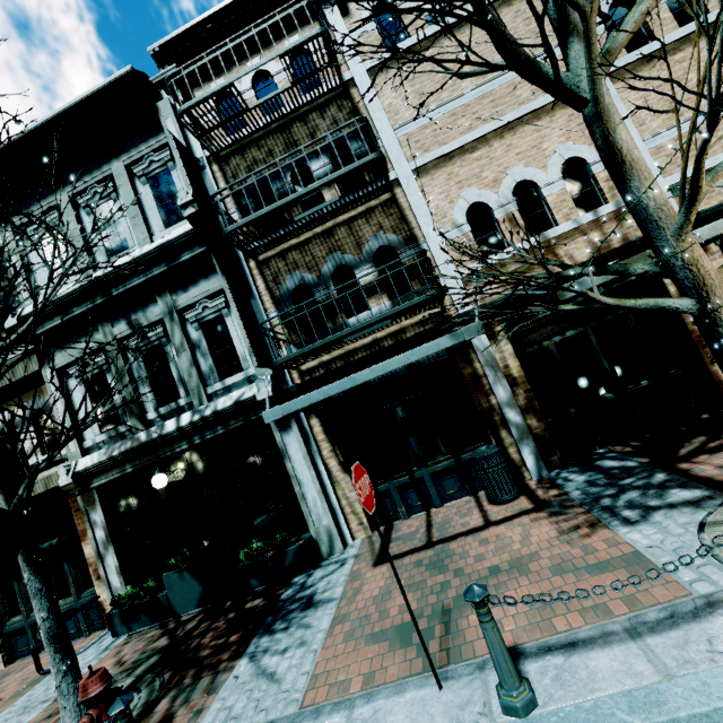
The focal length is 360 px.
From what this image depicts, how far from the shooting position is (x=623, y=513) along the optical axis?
455 centimetres

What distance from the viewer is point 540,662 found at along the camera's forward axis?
2971 millimetres

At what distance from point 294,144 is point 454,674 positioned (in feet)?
30.6

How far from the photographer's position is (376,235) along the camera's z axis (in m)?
7.61

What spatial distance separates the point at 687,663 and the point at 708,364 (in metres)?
6.02

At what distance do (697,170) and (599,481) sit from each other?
4658mm

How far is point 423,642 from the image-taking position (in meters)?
3.13

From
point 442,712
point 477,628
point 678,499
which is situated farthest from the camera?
point 678,499

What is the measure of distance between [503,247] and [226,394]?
662cm

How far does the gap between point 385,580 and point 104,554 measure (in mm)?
6794

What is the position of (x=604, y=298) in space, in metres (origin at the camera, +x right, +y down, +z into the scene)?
(2.18, -0.56, 3.23)

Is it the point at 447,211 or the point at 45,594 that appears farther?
the point at 447,211

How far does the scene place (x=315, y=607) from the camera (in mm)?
5336

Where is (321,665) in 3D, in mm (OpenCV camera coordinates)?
(-449, 3412, 4051)

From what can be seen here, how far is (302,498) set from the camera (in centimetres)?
719

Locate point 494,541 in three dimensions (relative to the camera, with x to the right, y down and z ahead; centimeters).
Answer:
(190, 259, 519)

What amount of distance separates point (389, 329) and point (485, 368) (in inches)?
80.9

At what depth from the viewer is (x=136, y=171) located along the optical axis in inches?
332

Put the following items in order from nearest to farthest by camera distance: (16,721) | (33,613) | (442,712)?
(442,712)
(16,721)
(33,613)

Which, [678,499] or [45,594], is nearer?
[678,499]

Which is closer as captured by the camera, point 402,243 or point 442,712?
point 442,712

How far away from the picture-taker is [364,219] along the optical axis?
770cm

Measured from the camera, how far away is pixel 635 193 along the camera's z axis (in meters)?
3.26
